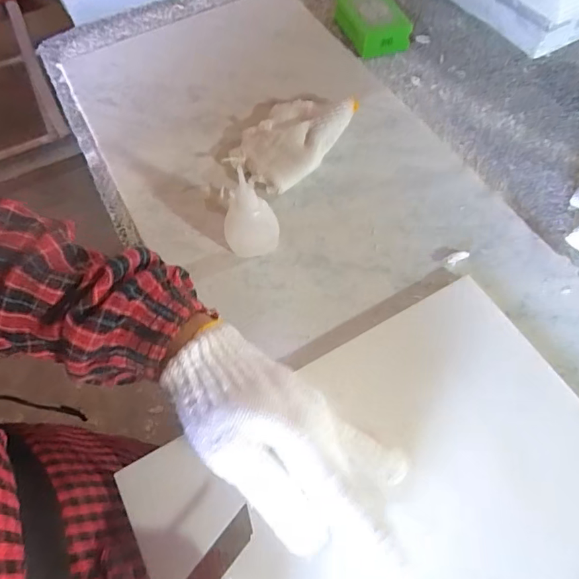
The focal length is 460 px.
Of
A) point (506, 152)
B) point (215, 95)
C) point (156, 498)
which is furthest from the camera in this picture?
point (215, 95)

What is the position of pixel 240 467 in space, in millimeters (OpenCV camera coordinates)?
(-26, 92, 240)

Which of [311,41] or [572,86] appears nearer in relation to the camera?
[572,86]

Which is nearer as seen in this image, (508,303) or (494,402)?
(494,402)

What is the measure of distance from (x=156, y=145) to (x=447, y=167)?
0.297 m

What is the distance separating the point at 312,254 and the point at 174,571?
0.830ft

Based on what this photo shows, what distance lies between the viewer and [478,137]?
467mm

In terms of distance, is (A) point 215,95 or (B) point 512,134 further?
(A) point 215,95

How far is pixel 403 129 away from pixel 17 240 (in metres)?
0.365

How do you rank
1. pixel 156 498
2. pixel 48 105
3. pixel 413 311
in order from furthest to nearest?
pixel 48 105, pixel 413 311, pixel 156 498

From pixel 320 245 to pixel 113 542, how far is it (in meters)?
0.270

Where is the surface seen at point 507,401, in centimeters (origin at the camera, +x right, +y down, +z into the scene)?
(15.4, 7.9, 32.8)

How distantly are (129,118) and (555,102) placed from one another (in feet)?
1.490

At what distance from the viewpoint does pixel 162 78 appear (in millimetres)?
542

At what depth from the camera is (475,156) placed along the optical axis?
45.4cm

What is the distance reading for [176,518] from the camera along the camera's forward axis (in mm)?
304

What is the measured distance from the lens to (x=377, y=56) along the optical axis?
0.530 meters

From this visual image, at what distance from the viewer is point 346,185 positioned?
442 millimetres

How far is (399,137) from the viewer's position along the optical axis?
0.469 metres

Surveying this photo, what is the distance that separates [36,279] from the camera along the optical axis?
10.36 inches

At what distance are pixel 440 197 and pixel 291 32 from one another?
0.292m

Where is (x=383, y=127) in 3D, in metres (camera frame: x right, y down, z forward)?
(0.096, -0.165, 0.475)

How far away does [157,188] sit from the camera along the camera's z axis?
45.3 cm
